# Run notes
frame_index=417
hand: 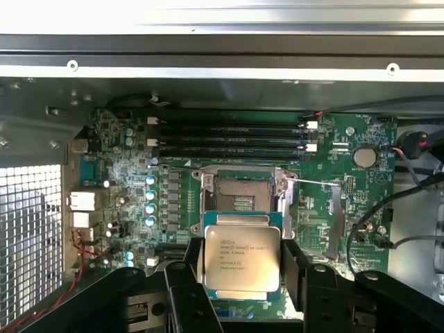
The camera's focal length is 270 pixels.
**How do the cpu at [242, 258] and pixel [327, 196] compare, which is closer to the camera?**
The cpu at [242, 258]

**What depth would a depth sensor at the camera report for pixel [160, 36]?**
4.6 inches

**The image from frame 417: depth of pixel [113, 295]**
3.4 inches

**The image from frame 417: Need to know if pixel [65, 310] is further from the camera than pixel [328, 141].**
No

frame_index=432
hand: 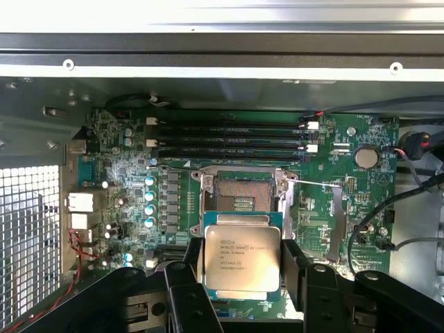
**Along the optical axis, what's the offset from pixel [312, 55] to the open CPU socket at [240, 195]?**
6.0 inches

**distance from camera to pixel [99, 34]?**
4.6 inches

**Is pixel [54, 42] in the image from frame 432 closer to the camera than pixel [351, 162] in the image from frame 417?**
Yes

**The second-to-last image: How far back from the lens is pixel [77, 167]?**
10.6 inches

